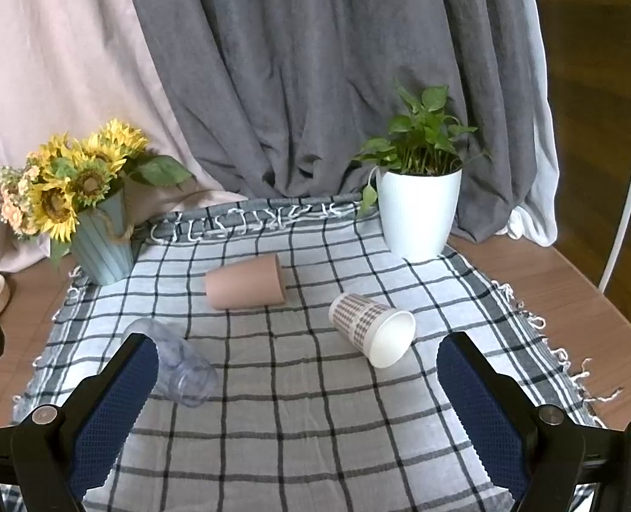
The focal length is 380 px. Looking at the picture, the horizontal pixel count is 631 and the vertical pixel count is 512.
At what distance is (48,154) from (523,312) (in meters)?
0.759

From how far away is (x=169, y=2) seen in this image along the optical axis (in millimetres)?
482

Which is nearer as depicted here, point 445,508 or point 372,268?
point 445,508

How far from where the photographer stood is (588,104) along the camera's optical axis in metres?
0.448

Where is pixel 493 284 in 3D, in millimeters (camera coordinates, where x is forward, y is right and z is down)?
(522, 269, 46)

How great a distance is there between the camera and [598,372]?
14.50 inches

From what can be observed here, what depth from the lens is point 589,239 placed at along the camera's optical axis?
514mm

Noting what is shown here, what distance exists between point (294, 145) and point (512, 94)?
0.409 m

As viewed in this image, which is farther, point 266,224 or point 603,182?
point 266,224

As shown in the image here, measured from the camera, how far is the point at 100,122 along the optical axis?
1.950 feet

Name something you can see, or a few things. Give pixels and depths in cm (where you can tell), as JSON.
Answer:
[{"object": "white plant pot", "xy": [420, 211], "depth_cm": 55.7}, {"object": "sunflower vase", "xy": [103, 250], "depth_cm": 57.5}, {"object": "clear plastic cup", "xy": [185, 372]}, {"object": "patterned paper cup", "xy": [372, 328], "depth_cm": 41.0}, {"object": "checked cloth", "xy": [292, 448], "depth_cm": 35.0}, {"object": "pink cup", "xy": [244, 282], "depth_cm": 51.5}]

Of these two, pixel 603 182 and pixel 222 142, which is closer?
pixel 603 182

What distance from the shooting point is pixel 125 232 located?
1.965 ft

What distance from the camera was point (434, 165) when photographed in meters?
0.570

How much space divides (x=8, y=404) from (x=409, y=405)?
0.542 metres

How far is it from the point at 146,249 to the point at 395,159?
513 millimetres

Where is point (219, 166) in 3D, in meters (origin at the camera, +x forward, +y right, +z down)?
(0.757, -0.201, -0.189)

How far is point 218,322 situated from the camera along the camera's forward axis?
52.3 cm
